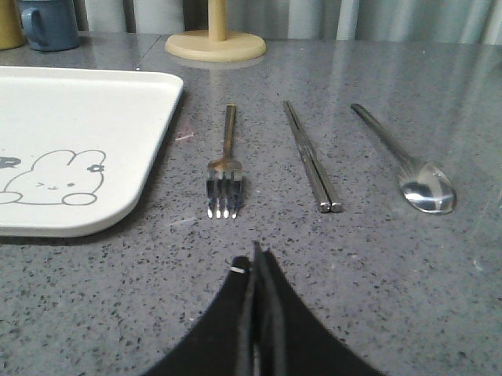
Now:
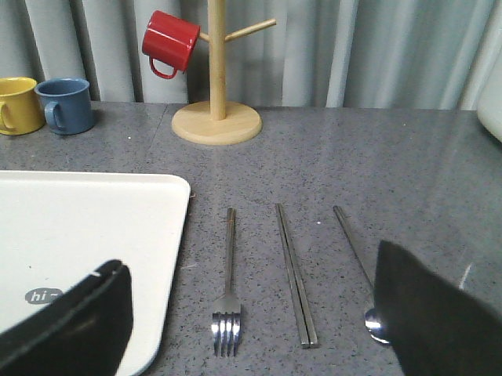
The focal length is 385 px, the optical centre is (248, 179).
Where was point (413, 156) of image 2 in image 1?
[438, 72]
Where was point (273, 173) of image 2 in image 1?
[279, 81]
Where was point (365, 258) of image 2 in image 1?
[393, 142]
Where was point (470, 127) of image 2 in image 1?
[497, 55]
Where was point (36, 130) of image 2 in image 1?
[14, 47]
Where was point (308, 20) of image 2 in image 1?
out of view
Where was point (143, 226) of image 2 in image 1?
[126, 114]
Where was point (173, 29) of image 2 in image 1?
out of view
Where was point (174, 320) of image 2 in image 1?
[159, 187]
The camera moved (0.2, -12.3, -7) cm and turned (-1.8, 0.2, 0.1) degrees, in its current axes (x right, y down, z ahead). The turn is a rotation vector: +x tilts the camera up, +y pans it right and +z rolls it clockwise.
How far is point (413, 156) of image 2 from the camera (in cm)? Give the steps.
Same point in image 1: (438, 72)
Lens distortion: small
Without the rotation = (438, 72) rotated by (1.8, -0.2, -0.1) degrees = (438, 59)
Shift in y = 59 - 156 = -97 px
Pixels from centre = 59 - 179 = -120 px
Depth = (focal length · move down - pixels from centre · move ahead) / shift = (385 · (-12.3) - (-120) · (-7)) / (-97) = (-4735.5 - 840) / (-97) = -5575.5 / (-97) = 57.5 cm
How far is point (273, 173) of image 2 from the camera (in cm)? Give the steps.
Same point in image 1: (279, 81)
Lens distortion: small
Without the rotation = (279, 81) rotated by (1.8, -0.2, -0.1) degrees = (278, 68)
Shift in y = 68 - 173 = -105 px
Pixels from centre = 68 - 179 = -111 px
Depth = (focal length · move down - pixels from centre · move ahead) / shift = (385 · (-12.3) - (-111) · (-7)) / (-105) = (-4735.5 - 777) / (-105) = -5512.5 / (-105) = 52.5 cm
